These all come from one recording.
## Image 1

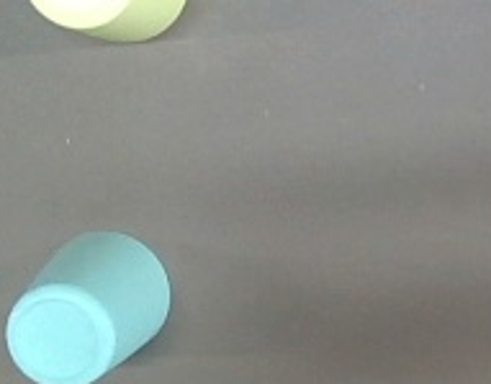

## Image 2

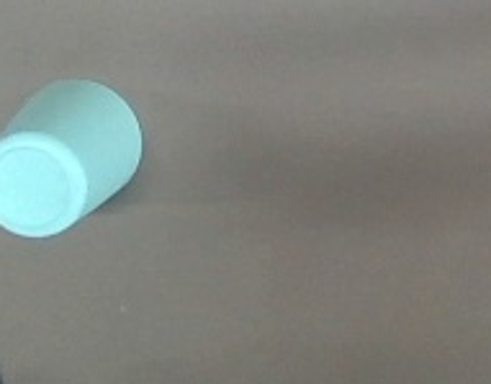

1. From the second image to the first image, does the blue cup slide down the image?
Yes.
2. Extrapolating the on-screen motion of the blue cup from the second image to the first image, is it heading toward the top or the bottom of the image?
The bottom.
